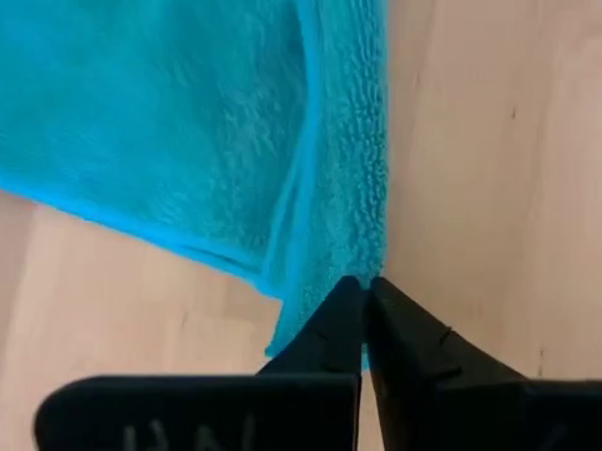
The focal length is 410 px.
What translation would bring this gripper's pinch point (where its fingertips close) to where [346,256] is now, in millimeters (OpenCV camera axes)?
(-1, -9, 33)

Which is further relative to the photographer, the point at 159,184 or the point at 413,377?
the point at 159,184

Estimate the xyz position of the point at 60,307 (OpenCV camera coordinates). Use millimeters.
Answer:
(-91, 31, 160)

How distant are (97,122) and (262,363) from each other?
112 millimetres

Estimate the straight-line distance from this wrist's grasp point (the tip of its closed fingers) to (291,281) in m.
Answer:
0.043

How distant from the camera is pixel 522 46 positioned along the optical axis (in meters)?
0.147

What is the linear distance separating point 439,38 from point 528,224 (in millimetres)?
78

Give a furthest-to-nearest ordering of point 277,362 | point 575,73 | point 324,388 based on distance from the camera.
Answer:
point 575,73, point 277,362, point 324,388

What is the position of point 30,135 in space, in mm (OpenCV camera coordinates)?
(-104, -35, 163)

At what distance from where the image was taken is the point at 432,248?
14.6 centimetres

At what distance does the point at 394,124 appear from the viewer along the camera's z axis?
0.494 ft

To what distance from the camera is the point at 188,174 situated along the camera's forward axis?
6.17 inches

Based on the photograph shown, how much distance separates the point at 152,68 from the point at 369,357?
0.134 meters

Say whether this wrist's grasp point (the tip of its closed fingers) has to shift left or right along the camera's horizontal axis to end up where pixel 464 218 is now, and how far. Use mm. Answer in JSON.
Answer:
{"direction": "right", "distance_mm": 43}

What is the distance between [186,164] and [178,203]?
0.59 inches

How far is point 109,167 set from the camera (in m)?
0.160

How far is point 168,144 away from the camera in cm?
15.8

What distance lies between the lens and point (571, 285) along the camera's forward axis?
0.458 ft

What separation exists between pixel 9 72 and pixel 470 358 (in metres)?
0.191

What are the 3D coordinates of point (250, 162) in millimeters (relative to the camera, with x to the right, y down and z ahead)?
(-19, -24, 154)

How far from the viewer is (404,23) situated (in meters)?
0.153

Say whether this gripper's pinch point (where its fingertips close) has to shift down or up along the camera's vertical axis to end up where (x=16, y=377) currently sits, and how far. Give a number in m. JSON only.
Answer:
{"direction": "down", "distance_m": 0.038}

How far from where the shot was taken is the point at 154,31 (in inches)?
6.20

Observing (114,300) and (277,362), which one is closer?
(277,362)

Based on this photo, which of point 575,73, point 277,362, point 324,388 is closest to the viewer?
point 324,388

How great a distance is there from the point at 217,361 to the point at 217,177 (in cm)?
6.9
